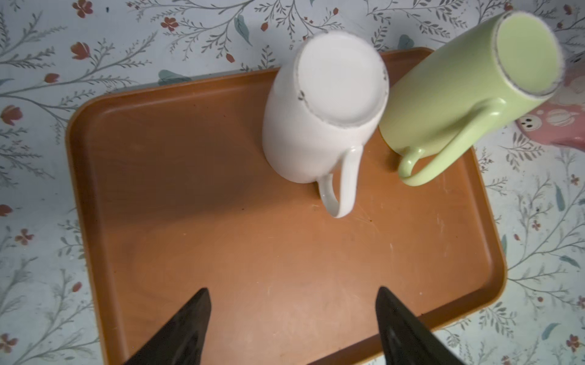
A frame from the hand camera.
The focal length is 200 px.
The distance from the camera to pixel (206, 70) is 20.1cm.
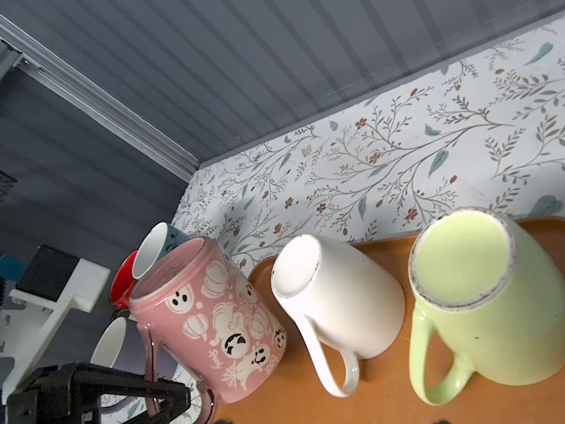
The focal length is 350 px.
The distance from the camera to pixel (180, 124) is 80.9cm.
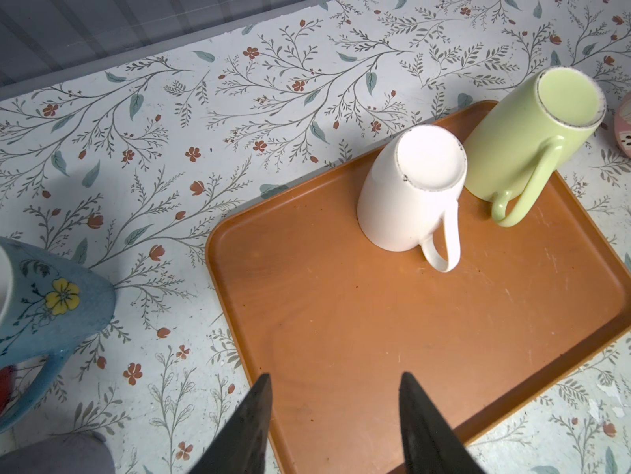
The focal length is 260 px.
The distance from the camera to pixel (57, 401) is 25.1cm.
